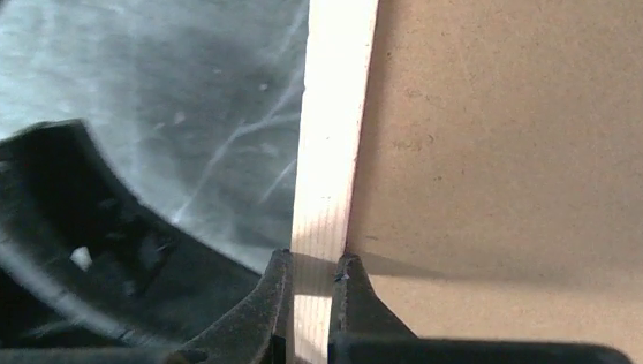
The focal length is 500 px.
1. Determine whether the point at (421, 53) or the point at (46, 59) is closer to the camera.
point at (421, 53)
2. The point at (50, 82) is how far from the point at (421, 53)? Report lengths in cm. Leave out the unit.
20.4
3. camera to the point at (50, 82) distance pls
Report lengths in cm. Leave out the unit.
26.0
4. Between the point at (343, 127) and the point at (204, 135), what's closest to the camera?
point at (343, 127)
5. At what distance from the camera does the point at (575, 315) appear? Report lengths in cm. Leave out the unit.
16.9
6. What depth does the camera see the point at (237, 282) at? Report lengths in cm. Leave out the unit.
20.8
